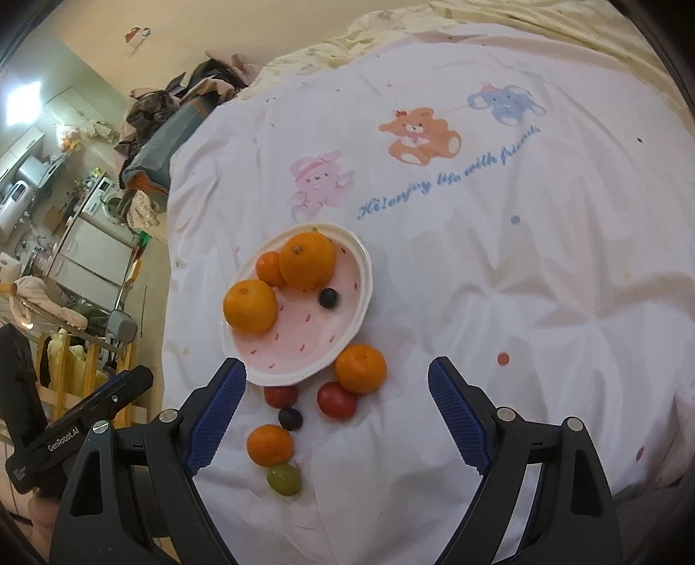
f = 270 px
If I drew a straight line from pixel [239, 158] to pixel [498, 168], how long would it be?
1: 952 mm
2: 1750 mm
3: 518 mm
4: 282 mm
3: 518 mm
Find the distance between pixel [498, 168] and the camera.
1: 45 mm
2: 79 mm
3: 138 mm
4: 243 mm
4: 243 mm
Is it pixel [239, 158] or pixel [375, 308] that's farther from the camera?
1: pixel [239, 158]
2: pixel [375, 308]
1: pixel [239, 158]
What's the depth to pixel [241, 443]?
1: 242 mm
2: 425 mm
1: 242 mm
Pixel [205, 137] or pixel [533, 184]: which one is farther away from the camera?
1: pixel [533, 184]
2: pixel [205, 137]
2: pixel [205, 137]
